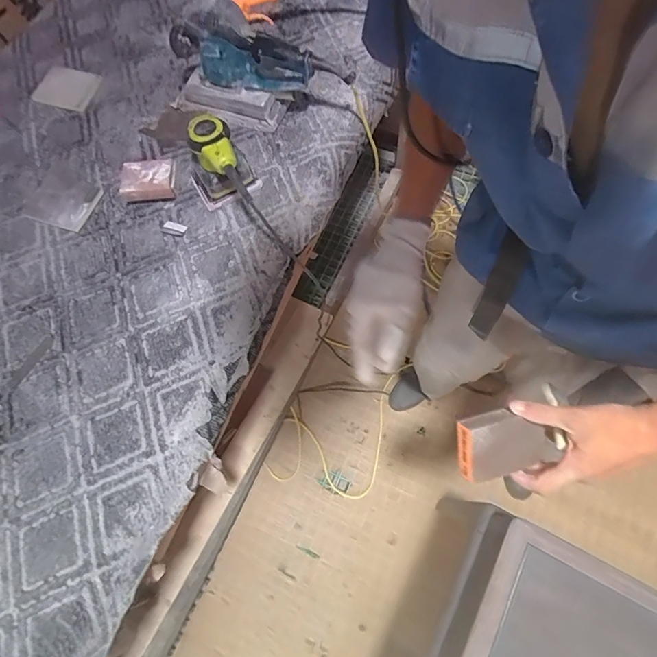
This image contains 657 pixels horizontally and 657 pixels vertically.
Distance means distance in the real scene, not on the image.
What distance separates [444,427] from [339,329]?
0.50 metres

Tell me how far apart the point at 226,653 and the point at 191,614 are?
15.0 cm

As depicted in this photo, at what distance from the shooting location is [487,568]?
0.66 metres

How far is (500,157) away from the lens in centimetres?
31.2

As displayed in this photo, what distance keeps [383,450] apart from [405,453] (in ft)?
0.24

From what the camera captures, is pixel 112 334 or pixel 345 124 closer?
pixel 112 334

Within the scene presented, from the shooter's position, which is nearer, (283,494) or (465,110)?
(465,110)

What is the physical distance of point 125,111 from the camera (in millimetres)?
882

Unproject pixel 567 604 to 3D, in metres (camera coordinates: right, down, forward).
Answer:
(0.379, 0.438, 0.635)

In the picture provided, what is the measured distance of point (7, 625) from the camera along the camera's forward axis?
1.758 feet

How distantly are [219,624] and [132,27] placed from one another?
5.405 ft

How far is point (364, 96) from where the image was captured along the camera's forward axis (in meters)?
0.85

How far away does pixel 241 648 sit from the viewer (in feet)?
3.86

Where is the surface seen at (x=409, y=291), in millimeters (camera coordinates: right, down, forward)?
(89, -40, 436)

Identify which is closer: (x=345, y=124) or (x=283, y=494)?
(x=345, y=124)

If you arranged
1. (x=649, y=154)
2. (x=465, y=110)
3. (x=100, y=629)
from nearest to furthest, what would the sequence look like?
(x=649, y=154) → (x=465, y=110) → (x=100, y=629)

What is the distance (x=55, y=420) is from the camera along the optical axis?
2.099 feet

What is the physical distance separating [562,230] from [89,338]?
2.348ft

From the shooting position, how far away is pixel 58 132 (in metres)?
0.88

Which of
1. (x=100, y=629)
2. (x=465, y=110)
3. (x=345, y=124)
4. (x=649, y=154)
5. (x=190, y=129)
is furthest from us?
(x=345, y=124)

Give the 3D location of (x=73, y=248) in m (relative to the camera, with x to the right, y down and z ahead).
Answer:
(-0.489, -0.153, 0.769)

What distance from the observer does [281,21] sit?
0.96 m

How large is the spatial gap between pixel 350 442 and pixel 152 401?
84.7 cm
